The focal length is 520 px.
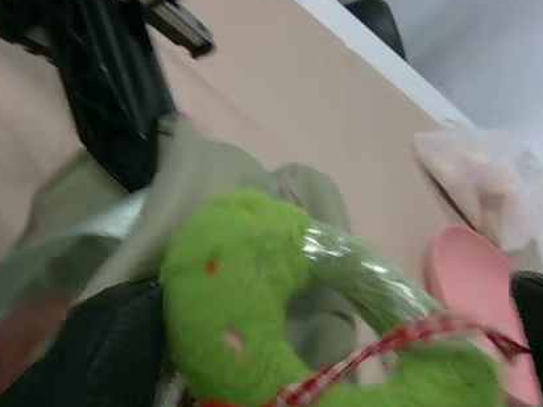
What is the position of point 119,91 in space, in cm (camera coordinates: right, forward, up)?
(-4.0, 14.1, 2.9)

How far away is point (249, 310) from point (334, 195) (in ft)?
0.248

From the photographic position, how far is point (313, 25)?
2.108ft

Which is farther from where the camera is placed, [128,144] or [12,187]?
[12,187]

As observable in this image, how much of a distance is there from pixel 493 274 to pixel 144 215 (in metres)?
0.524

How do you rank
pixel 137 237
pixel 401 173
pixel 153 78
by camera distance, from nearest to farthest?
pixel 137 237
pixel 153 78
pixel 401 173

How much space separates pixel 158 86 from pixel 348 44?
0.579 m

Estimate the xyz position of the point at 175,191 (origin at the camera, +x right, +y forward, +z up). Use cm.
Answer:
(-2.1, 11.5, 0.2)

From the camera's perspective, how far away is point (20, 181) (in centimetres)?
26.8

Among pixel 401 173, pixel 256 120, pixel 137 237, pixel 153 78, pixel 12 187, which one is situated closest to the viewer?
pixel 137 237

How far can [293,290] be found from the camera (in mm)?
96

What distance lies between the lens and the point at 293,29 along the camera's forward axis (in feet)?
1.949

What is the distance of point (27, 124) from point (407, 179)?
404mm

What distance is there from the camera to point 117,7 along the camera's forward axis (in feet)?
0.508

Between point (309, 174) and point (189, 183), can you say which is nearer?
point (189, 183)

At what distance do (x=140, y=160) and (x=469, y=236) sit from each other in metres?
0.480

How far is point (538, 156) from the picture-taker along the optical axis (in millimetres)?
798

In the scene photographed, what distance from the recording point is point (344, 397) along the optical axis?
8.5 centimetres

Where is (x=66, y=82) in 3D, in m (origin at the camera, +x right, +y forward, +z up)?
(-0.057, 0.148, 0.033)

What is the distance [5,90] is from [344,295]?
26.2 centimetres

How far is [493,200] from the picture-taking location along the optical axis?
1.961 ft

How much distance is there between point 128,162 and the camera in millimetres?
140

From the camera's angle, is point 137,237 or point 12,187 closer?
point 137,237
